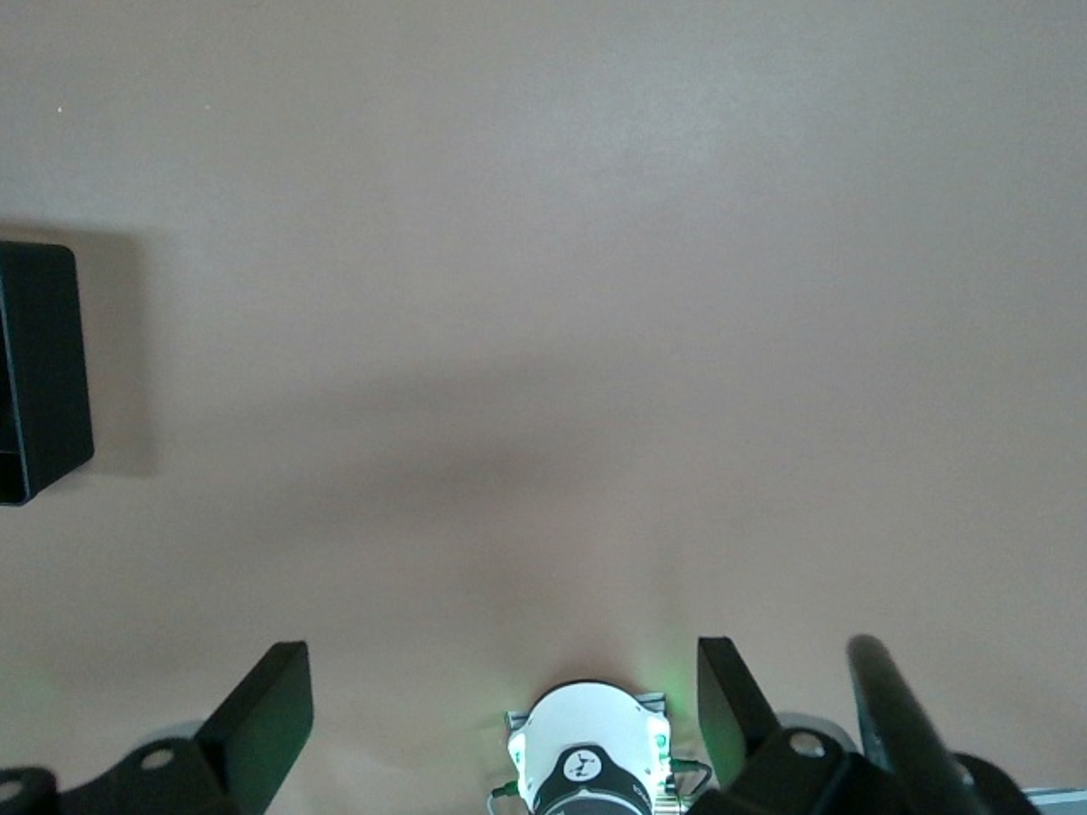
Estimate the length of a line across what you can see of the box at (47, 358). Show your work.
Physical size ~ 22.7 cm
Endpoints: (47, 245), (47, 486)
Size in pixels = 486 - 245 = 241 px
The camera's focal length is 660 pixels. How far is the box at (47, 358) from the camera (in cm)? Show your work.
Distance from the camera = focal length * physical size / size in pixels = 660 * 22.7 / 241 = 62.2 cm
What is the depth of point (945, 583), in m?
0.706
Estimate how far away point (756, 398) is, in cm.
66.0
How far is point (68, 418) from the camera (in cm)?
64.7
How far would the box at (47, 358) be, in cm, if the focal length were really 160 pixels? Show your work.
Distance from the camera = focal length * physical size / size in pixels = 160 * 22.7 / 241 = 15.1 cm
